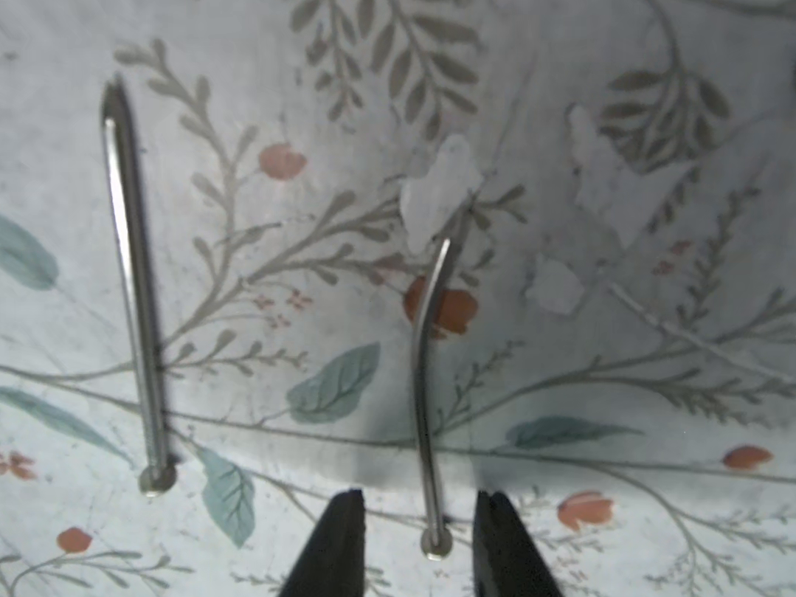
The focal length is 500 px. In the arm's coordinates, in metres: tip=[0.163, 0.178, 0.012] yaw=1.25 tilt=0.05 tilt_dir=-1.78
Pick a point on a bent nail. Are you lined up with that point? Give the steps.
Bent nail: pixel (422, 386)
Going straight down, the gripper lands at: (430, 480)
Offset right in the picture ≈ -0.002 m
Offset up in the picture ≈ 0.024 m
Picture right, in the arm's axes = (cos(yaw), sin(yaw)) = (cos(1.25), sin(1.25)) = (0.315, 0.949)
Picture up, in the arm's axes = (-sin(yaw), cos(yaw)) = (-0.949, 0.315)
Move = offset right × picture right + offset up × picture up = -0.002 × (0.315, 0.949) + 0.024 × (-0.949, 0.315) = (-0.023, 0.006) m
New position = tip + move = (0.163, 0.178) + (-0.023, 0.006) = (0.140, 0.184) m
Distance to move = √((-0.023)² + 0.006²) = 0.024 m
Lined up (within 0.02 m)? 0.024 ≥ 0.02, so no
